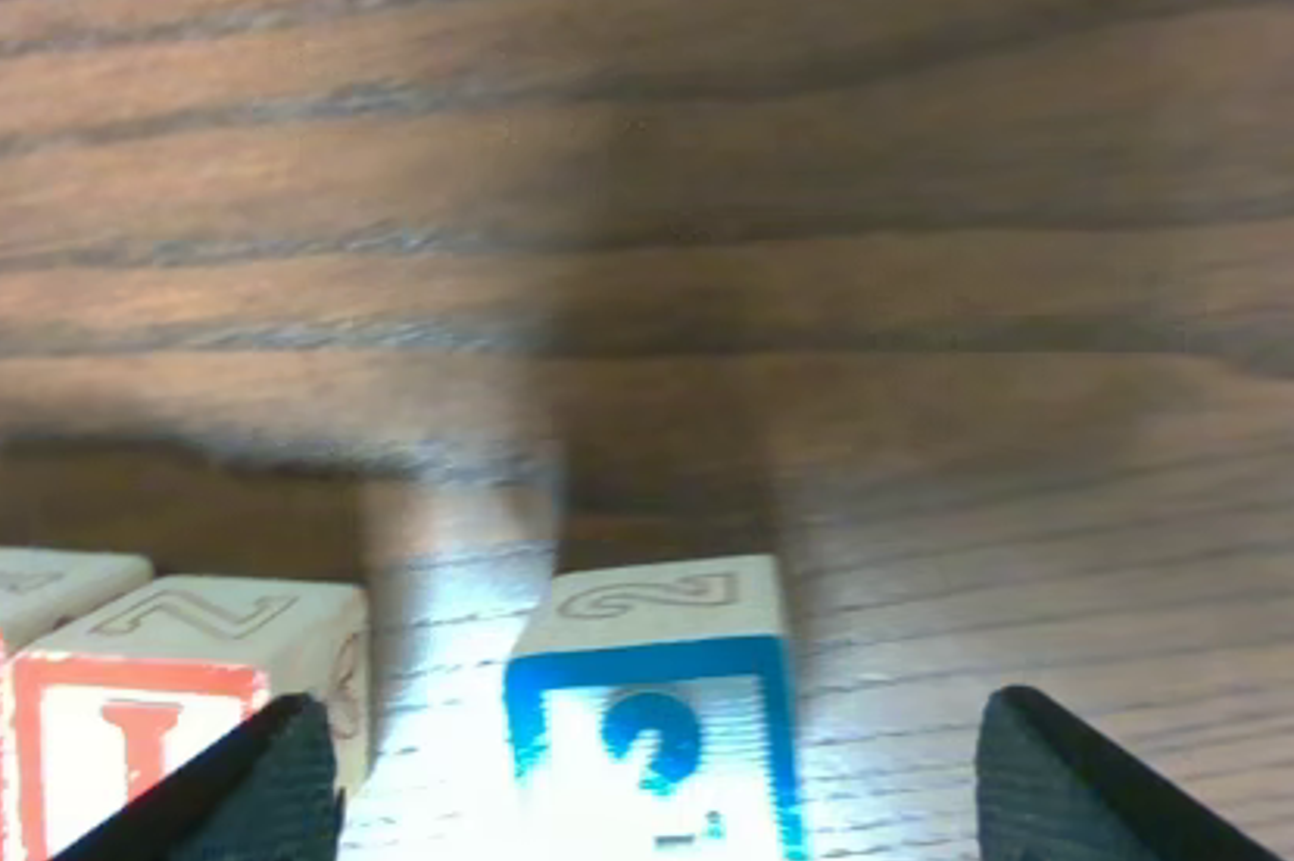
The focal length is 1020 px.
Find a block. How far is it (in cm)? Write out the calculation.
Pixel: (647, 672)
Endpoints: (512, 740), (792, 717)
Span in pixels = sqrt((792 - 512)^2 + (740 - 717)^2) = 281 px
True span ≈ 2.9 cm
Depth = focal length * true span / span in pixels = 1020 * 2.9 / 281 = 10.5 cm
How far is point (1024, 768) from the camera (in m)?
0.081
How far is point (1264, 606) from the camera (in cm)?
12.6
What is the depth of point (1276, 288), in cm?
12.2
